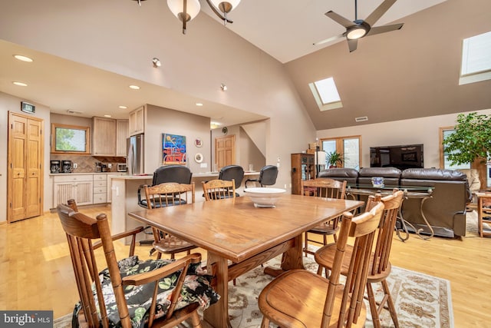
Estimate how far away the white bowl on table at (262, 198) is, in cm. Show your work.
Endpoints: (244, 190), (286, 191)
Actual size: about 31.2 cm
Size in the image = sqrt((286 - 244)^2 + (191 - 190)^2) = 42 px
Focal length: about 220 px
Depth = focal length * actual size / size in the image = 220 * 31.2 / 42 = 163.4 cm
